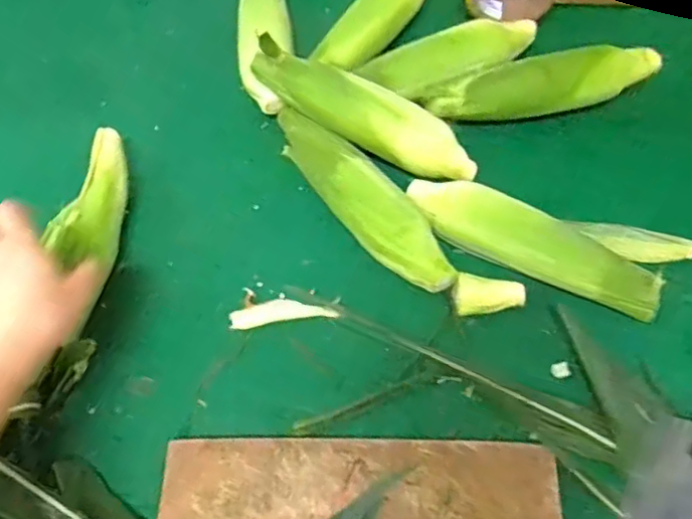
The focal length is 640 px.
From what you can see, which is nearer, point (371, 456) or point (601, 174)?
point (371, 456)

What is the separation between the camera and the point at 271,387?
0.524 metres

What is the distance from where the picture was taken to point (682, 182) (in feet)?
2.031

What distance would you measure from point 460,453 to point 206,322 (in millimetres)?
237

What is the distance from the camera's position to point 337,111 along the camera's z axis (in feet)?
1.930

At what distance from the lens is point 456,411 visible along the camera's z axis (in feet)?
1.677

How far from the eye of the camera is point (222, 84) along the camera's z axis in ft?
2.242

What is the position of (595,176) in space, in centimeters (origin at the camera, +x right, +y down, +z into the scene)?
(25.1, -8.3, 64.0)

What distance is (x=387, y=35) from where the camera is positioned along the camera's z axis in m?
0.674

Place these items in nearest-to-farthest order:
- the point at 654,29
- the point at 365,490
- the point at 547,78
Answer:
the point at 365,490, the point at 547,78, the point at 654,29

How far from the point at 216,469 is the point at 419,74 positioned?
418 mm

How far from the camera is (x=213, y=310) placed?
55.8 centimetres

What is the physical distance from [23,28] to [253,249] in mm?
403

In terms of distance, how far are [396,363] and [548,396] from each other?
127 mm

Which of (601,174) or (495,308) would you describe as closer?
(495,308)

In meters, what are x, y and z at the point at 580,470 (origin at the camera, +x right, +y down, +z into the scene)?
(0.180, 0.162, 0.488)

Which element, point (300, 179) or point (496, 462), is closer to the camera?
point (496, 462)

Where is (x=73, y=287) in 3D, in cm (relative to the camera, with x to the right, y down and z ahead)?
(-18.9, 1.9, 44.1)

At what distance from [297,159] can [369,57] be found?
13.8 cm

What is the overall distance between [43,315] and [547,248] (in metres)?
0.393

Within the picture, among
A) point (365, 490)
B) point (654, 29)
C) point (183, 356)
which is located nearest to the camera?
point (365, 490)

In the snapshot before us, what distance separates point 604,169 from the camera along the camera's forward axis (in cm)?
63.9

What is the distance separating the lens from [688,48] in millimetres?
682
